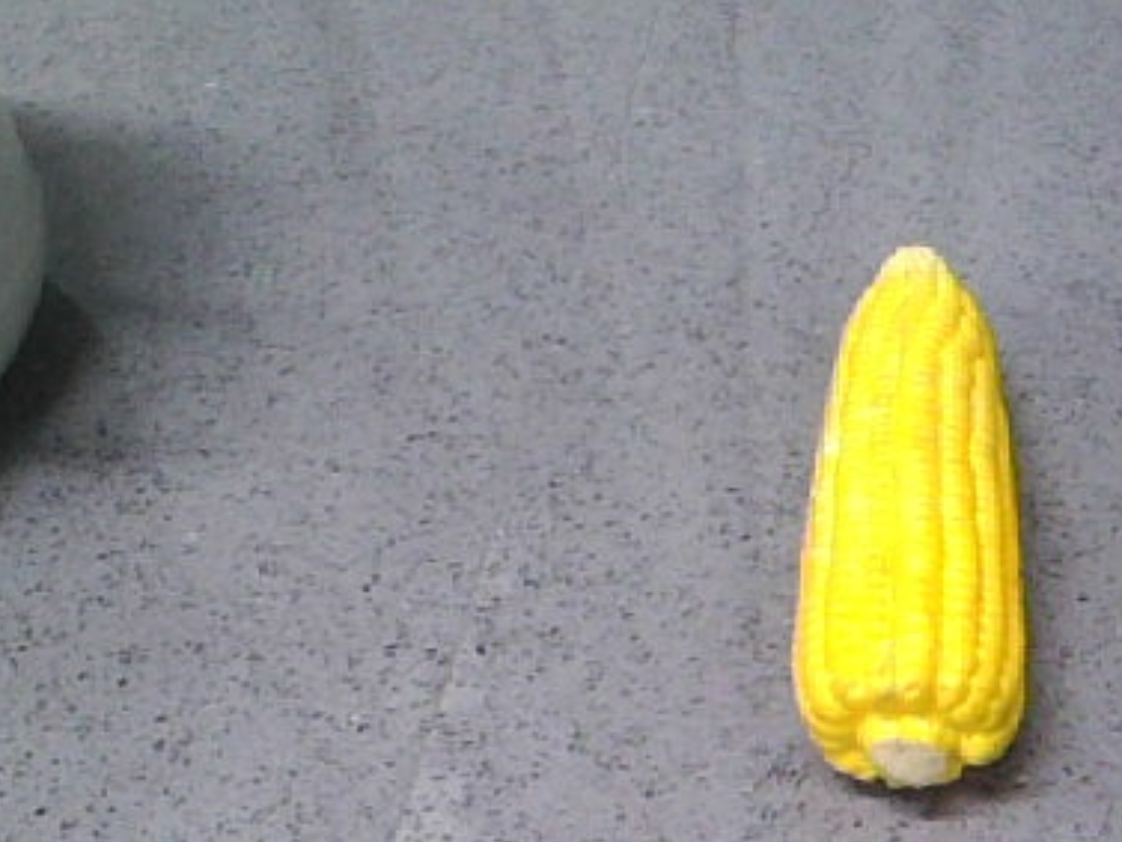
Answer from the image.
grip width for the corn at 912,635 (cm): 4.7
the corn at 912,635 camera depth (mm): 306
